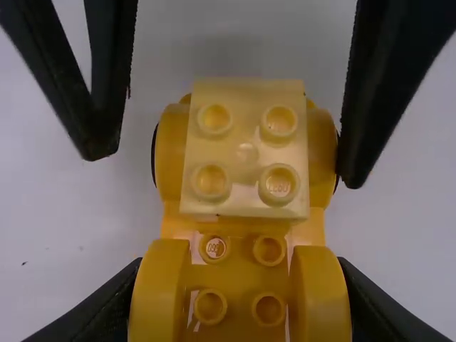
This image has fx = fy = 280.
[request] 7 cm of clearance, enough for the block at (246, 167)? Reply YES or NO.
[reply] YES.
